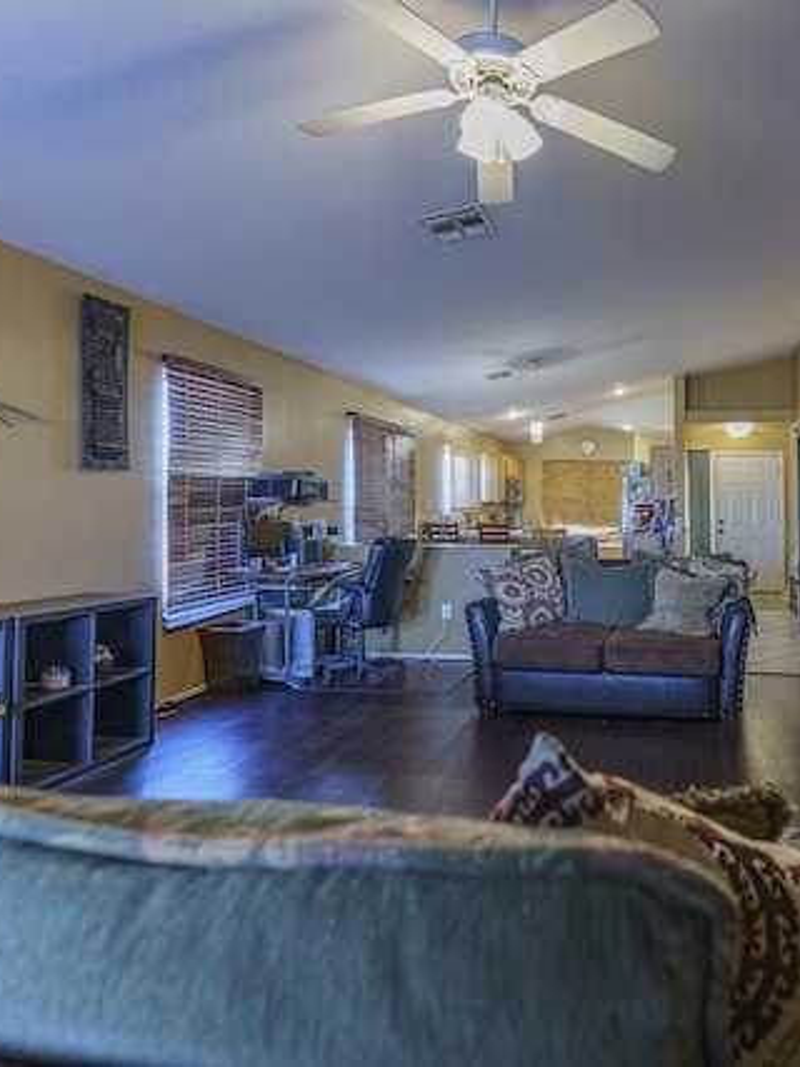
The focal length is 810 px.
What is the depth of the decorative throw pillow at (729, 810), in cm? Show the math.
Edges: (683, 789), (781, 836)
Physical size ≈ 13.9 cm
Apparent size = √((781 − 683)² + (836 − 789)²) = 109 px
Distance from the camera = focal length × physical size / apparent size = 810 × 13.9 / 109 = 103.3 cm
